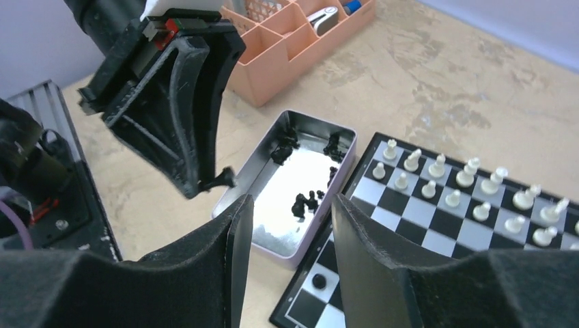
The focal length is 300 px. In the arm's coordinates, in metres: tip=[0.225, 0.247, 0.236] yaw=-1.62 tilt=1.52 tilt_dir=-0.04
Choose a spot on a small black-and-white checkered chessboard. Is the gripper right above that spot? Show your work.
Small black-and-white checkered chessboard: pixel (439, 225)
Going straight down, the gripper lands at: (318, 294)
Error right in the image: about 0.143 m
Error up in the image: about 0.069 m
Image right, in the arm's axes = (cos(yaw), sin(yaw)) = (cos(-1.62), sin(-1.62)) = (-0.049, -0.999)
Image up, in the arm's axes = (-sin(yaw), cos(yaw)) = (0.999, -0.049)
Move = error right * image right + error up * image up = 0.143 * (-0.049, -0.999) + 0.069 * (0.999, -0.049) = (0.062, -0.146) m
Goal = tip + move = (0.225, 0.247) + (0.062, -0.146) = (0.287, 0.101) m
Length of the move = sqrt(0.062^2 + (-0.146)^2) = 0.159 m
Lined up (within 0.02 m)? 0.159 >= 0.02, so no
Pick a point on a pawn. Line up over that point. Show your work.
Pawn: pixel (379, 172)
Going straight down, the gripper lands at: (318, 294)
Error right in the image: about 0.085 m
Error up in the image: about 0.142 m
Image right, in the arm's axes = (cos(yaw), sin(yaw)) = (cos(-1.62), sin(-1.62)) = (-0.049, -0.999)
Image up, in the arm's axes = (-sin(yaw), cos(yaw)) = (0.999, -0.049)
Move = error right * image right + error up * image up = 0.085 * (-0.049, -0.999) + 0.142 * (0.999, -0.049) = (0.138, -0.092) m
Goal = tip + move = (0.225, 0.247) + (0.138, -0.092) = (0.363, 0.155) m
Length of the move = sqrt(0.138^2 + (-0.092)^2) = 0.166 m
Already lined up (within 0.02 m)? 0.166 >= 0.02, so no
